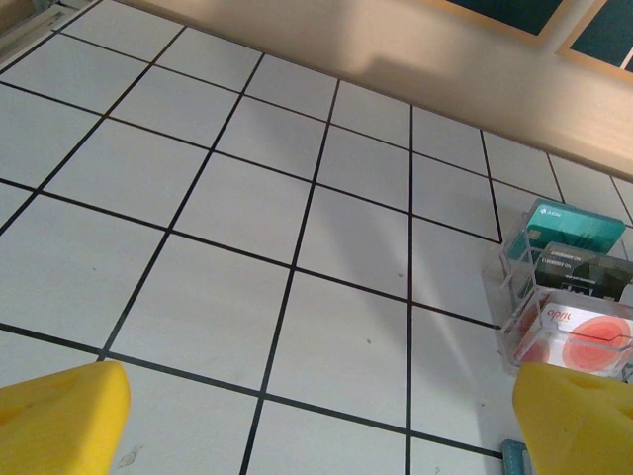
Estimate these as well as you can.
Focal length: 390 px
Prompt: Could you estimate how far the surface at (381, 394) is from the camera?
Response: 26.6 cm.

Prompt: Check whether the surface at (133, 79) lies at a greater depth than the surface at (388, 310).
Response: Yep.

Prompt: Camera distance of the surface at (397, 294)?
Response: 32.0 cm.

Prompt: Between the surface at (381, 394) and the surface at (388, 310), what's the distance?
Response: 6.7 cm.

